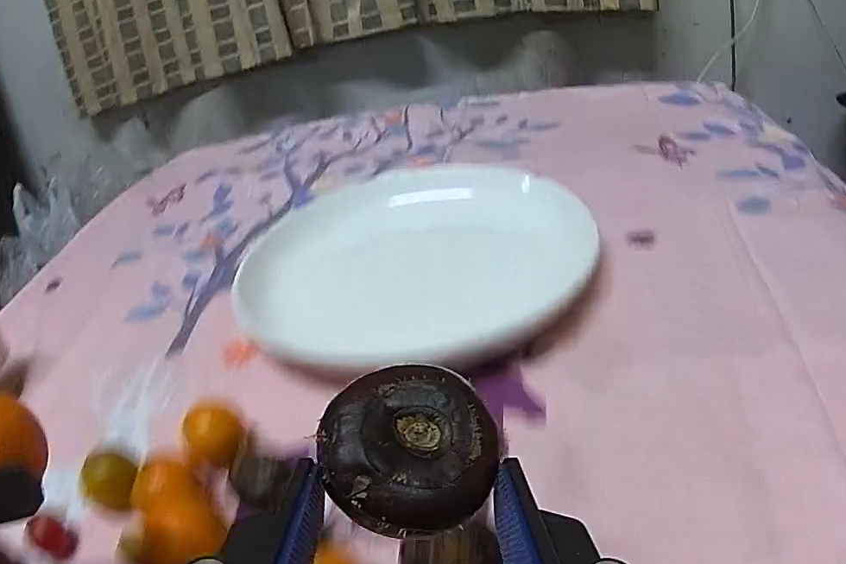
1. Which way across the photo must the orange at (212,430) be dragged so that it reaches the plate at (442,267)? Answer right or left.
right
2. Which way, closer to the camera or farther from it, must the plate at (442,267) be carried to arrive at the dark wrinkled fruit at (408,438)?
closer
3. If the robot picked up the orange at (212,430) and carried it to the dark wrinkled fruit at (408,438), would that object end up farther from the camera or closer to it than where it started?
closer
4. Which horizontal direction does the orange at (212,430) take toward the dark wrinkled fruit at (408,438) in this image, right or left?
right
5. In the robot's view, is the dark wrinkled fruit at (408,438) wider than 6 cm?
no
6. To get the plate at (442,267) onto the dark wrinkled fruit at (408,438), is the required image direction down or up?
down
7. Take the orange at (212,430) as the reference point: in the frame, is the plate at (442,267) up or down from it?
up
